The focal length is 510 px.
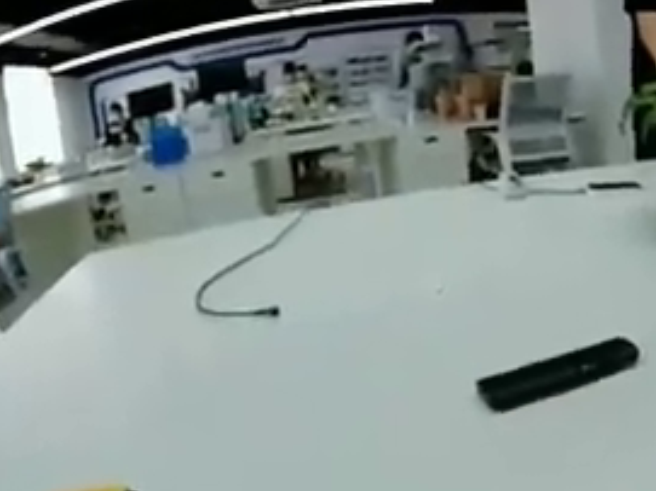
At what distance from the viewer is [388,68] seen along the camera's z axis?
508.9 centimetres

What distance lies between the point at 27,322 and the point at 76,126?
5082 millimetres

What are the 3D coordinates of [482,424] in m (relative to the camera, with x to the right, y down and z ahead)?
(0.116, 0.139, 0.365)

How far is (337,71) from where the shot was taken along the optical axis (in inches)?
200.41

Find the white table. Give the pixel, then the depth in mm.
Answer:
(337, 446), 376 mm

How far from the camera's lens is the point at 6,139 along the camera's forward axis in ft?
14.920

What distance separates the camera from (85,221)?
11.228 feet

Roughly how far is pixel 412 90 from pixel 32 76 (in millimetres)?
4234

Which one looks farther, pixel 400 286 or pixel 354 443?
pixel 400 286

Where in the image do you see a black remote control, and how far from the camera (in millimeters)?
(557, 373), 387 millimeters

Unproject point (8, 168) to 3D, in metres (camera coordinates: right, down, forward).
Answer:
(-3.392, -0.790, 4.577)

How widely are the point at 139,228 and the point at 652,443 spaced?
9.309 feet

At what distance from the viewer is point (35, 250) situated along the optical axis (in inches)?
118.89

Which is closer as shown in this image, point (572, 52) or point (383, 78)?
point (572, 52)

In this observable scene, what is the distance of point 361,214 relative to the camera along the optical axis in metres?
1.057

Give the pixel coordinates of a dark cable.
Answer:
(202, 303)

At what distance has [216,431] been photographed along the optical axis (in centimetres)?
41.8

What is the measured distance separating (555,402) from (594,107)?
297.3 cm

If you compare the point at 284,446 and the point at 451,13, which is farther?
the point at 451,13

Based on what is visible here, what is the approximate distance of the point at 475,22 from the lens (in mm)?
4981
